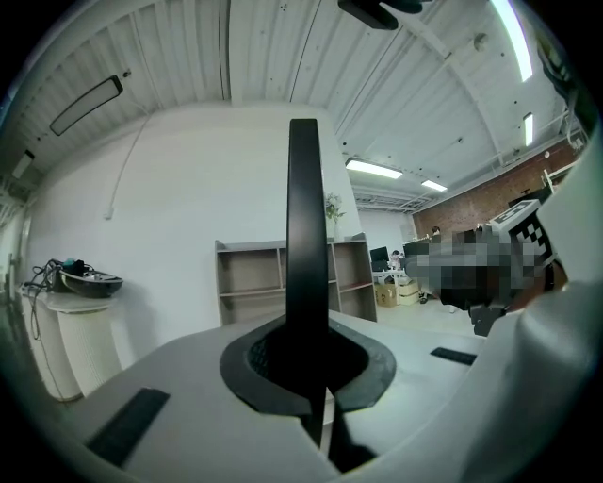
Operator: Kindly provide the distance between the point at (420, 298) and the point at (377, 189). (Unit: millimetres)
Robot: 3130 millimetres
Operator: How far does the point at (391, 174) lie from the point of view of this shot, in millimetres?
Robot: 2140 millimetres
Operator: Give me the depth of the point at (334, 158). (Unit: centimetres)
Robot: 116.1 centimetres
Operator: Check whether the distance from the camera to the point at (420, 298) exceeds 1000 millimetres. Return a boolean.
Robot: true
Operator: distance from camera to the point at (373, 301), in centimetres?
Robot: 85.0 centimetres
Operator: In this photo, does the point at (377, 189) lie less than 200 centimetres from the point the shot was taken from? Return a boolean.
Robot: false
